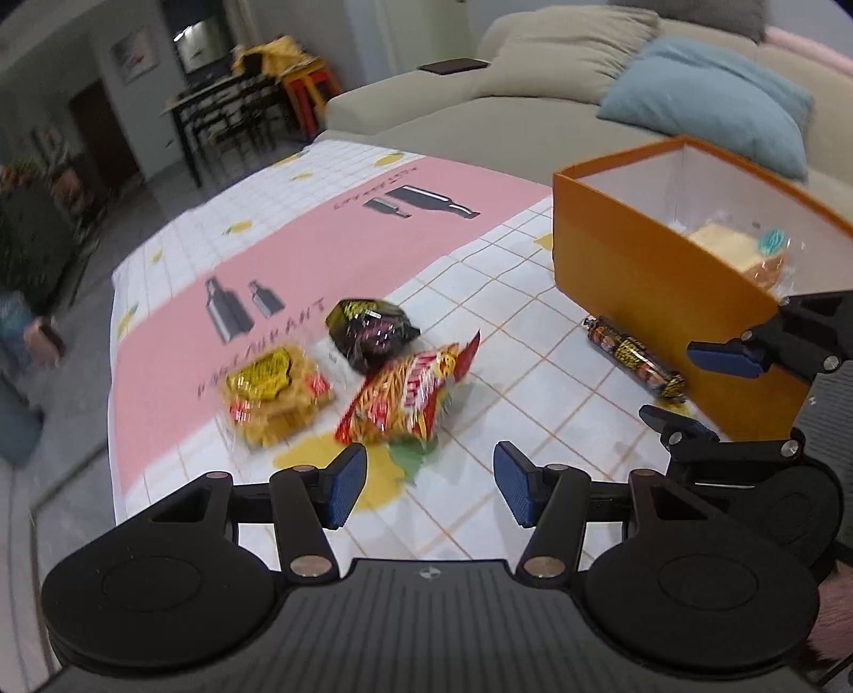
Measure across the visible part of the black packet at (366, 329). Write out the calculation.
Physical span ≈ 6.5 cm
Edge pixels: (340, 352), (395, 305)
Span in the image = sqrt((395 - 340)^2 + (352 - 305)^2) = 72 px
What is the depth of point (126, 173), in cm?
368.2
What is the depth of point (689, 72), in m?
0.503
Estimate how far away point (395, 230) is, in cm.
47.5
